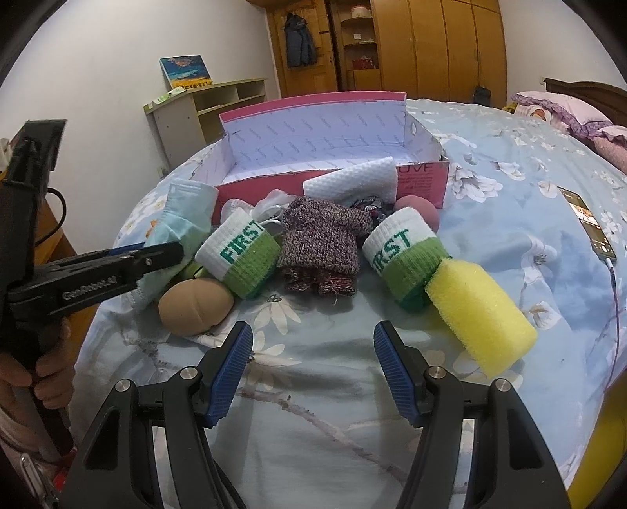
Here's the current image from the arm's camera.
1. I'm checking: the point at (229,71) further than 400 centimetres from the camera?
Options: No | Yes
No
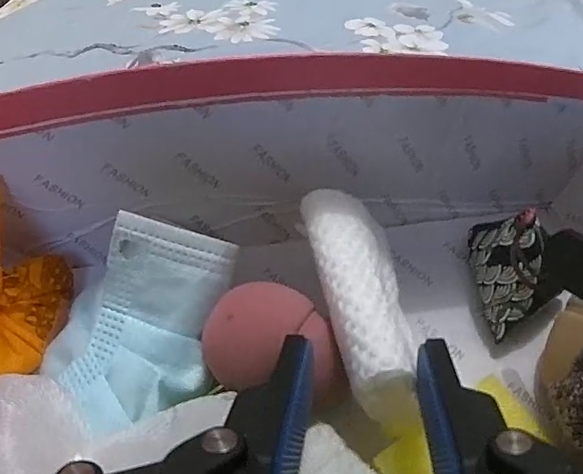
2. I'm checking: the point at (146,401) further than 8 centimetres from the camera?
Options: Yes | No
Yes
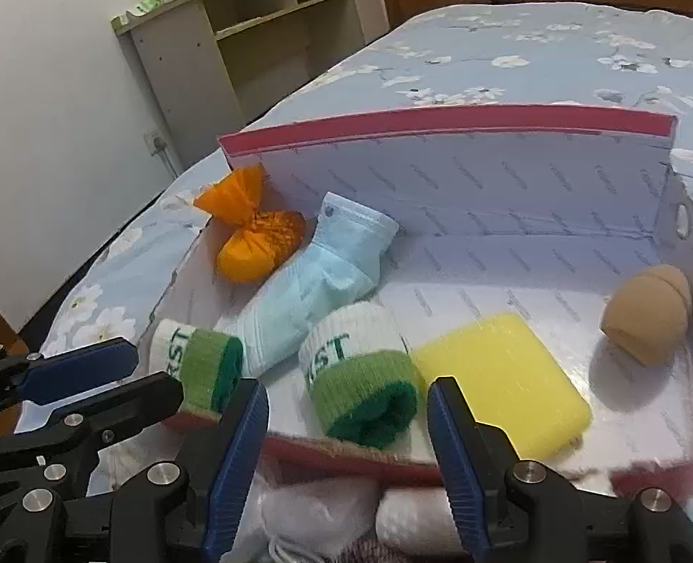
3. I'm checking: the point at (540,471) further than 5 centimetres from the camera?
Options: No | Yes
Yes
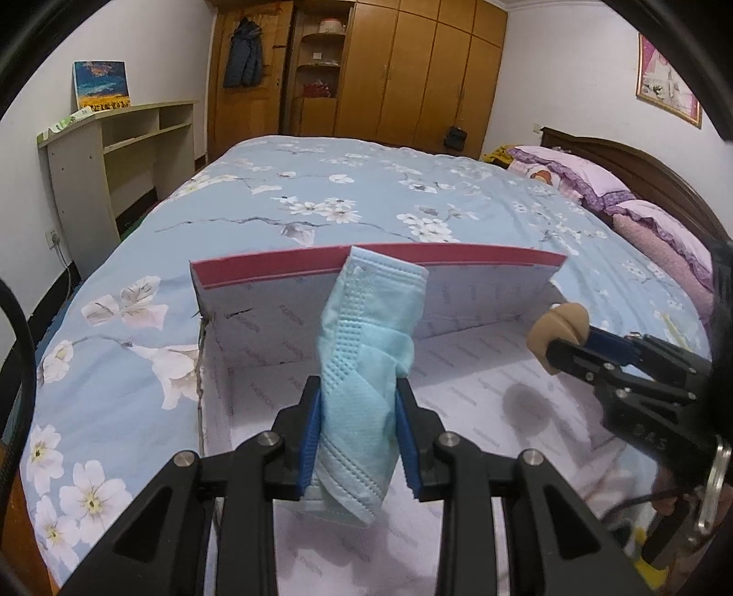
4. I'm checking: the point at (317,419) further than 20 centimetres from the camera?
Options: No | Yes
No
